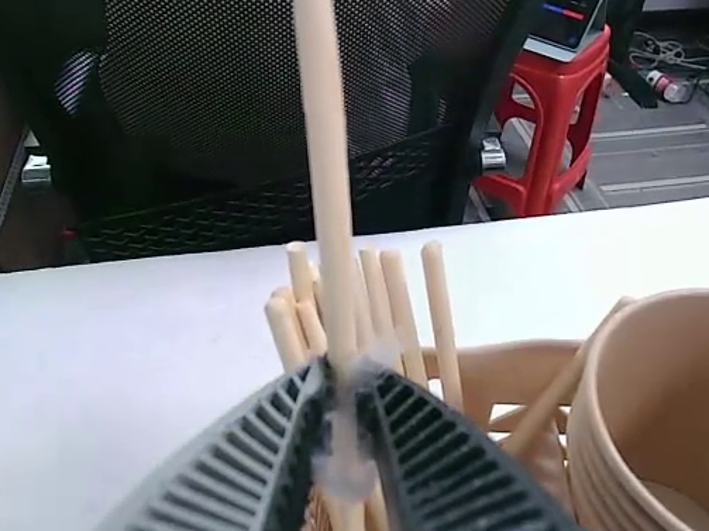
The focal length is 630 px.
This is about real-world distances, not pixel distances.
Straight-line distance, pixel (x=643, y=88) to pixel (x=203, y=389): 84.2 inches.
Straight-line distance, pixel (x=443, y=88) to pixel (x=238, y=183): 8.4 inches.
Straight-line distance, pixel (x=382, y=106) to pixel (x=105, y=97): 9.2 inches.
